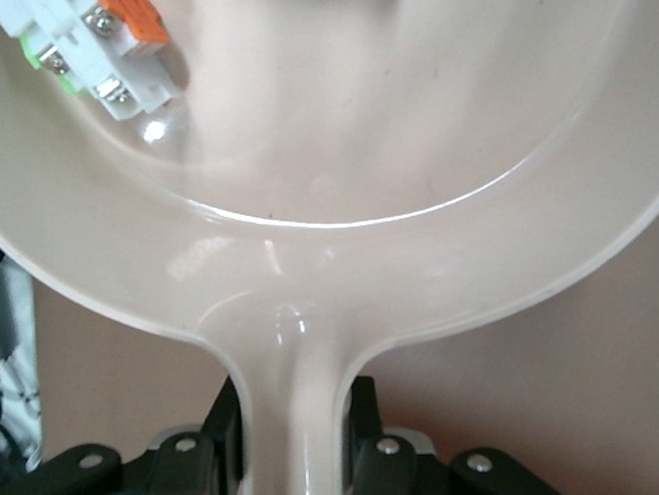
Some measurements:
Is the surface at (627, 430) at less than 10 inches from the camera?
no
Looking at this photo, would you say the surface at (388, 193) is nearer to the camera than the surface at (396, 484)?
no
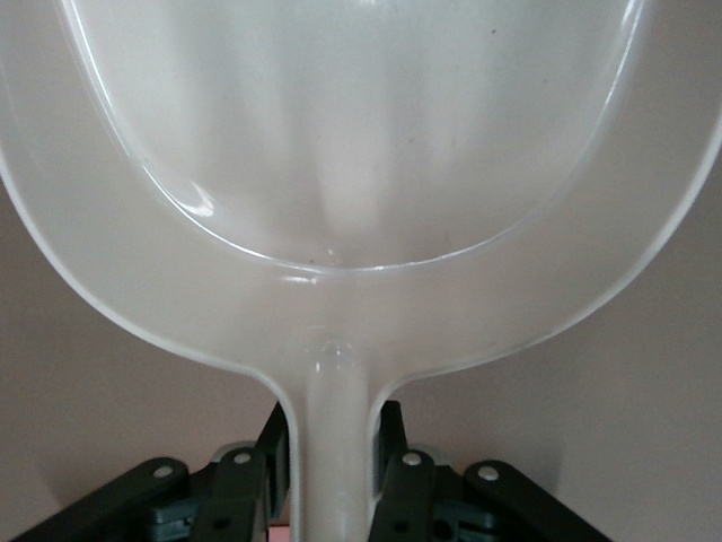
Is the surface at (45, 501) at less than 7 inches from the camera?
no
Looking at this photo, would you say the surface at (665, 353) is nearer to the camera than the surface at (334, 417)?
no
